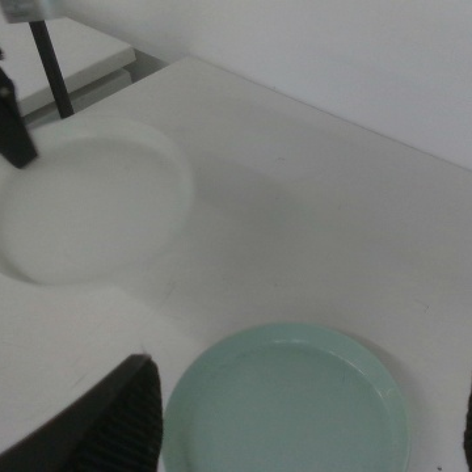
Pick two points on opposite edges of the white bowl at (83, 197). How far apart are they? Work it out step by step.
Physical size: about 14.9 cm
Opposite edges: (48, 125), (111, 274)
Size in pixels = sqrt((111 - 48)^2 + (274 - 125)^2) = 162 px
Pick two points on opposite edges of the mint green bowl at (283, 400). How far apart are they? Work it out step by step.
Physical size: about 18.3 cm
Opposite edges: (171, 397), (401, 397)
Size in pixels = 401 - 171 = 230 px
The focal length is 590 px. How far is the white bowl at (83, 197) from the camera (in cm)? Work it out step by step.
Distance from the camera = focal length * physical size / size in pixels = 590 * 14.9 / 162 = 54.3 cm
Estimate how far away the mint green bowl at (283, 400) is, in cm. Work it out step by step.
Distance from the camera = focal length * physical size / size in pixels = 590 * 18.3 / 230 = 46.9 cm
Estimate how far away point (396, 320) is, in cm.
53.6
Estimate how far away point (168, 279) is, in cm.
58.4
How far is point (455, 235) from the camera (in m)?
0.610
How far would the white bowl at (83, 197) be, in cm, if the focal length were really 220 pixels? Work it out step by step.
Distance from the camera = focal length * physical size / size in pixels = 220 * 14.9 / 162 = 20.2 cm
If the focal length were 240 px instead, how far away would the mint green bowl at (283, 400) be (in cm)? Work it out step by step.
Distance from the camera = focal length * physical size / size in pixels = 240 * 18.3 / 230 = 19.1 cm
